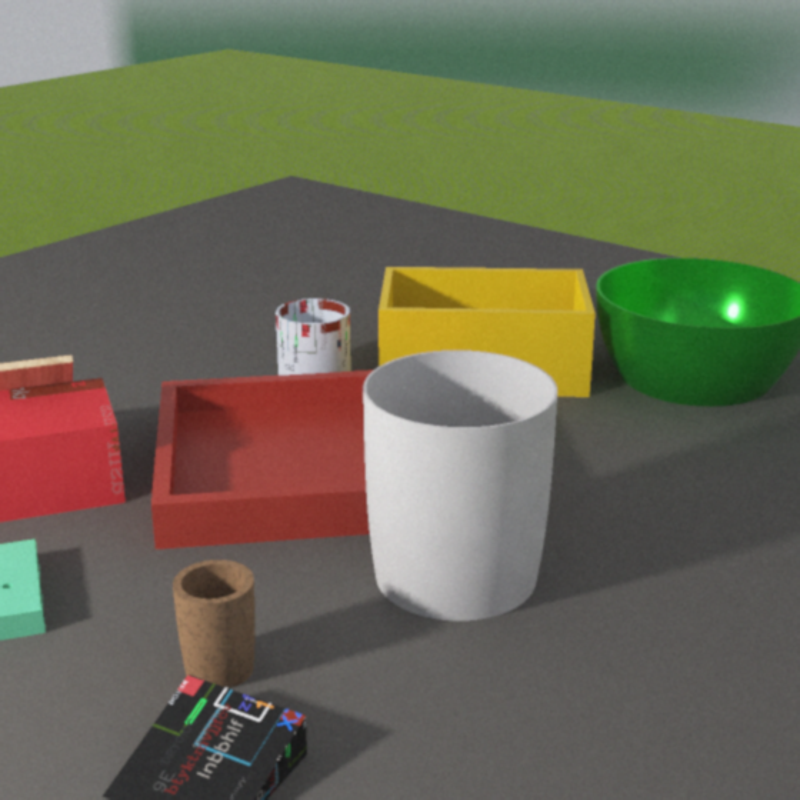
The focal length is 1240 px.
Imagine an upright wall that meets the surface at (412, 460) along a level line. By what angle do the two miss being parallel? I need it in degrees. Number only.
0
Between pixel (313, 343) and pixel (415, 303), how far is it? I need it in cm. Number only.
10
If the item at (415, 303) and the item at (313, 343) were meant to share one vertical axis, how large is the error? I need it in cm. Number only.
11
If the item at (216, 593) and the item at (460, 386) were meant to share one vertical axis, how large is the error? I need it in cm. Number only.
13
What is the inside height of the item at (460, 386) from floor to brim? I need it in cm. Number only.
10
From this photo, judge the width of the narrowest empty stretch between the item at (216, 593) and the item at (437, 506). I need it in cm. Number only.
7
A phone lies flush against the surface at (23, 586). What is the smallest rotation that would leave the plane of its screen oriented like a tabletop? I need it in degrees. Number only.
0
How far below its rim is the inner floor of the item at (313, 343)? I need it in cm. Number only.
4
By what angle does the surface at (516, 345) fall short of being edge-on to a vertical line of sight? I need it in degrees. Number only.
0
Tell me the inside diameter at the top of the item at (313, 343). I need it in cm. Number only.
4
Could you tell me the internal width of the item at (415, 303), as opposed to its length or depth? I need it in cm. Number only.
8
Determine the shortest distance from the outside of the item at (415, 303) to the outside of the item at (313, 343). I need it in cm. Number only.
2
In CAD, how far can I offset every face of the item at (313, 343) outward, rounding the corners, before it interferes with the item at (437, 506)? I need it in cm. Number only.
18
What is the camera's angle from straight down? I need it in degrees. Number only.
66
